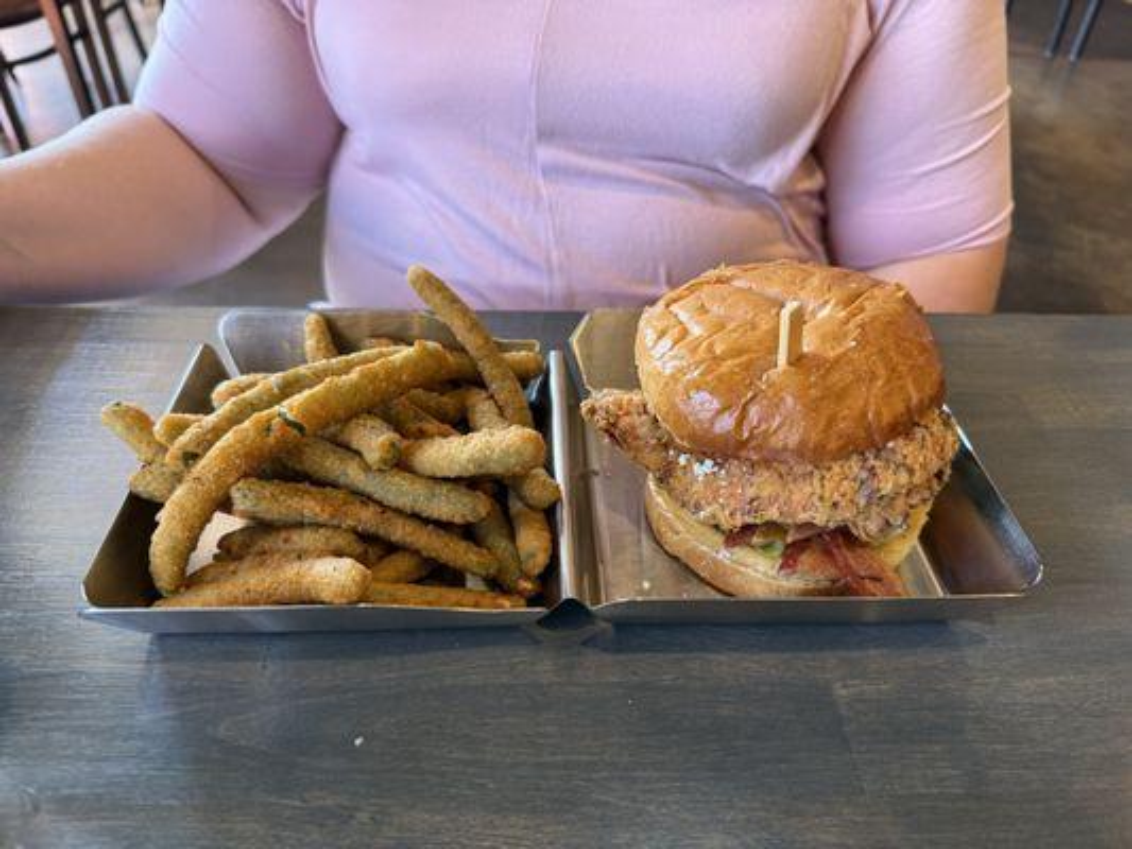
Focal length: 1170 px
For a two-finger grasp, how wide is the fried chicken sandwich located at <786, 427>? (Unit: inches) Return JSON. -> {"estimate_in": 5.3}
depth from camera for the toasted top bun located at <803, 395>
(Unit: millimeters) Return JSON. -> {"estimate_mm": 399}
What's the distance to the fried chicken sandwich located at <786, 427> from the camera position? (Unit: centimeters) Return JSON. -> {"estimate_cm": 39.9}
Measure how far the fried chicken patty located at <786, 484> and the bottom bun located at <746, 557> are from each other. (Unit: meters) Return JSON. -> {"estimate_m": 0.035}
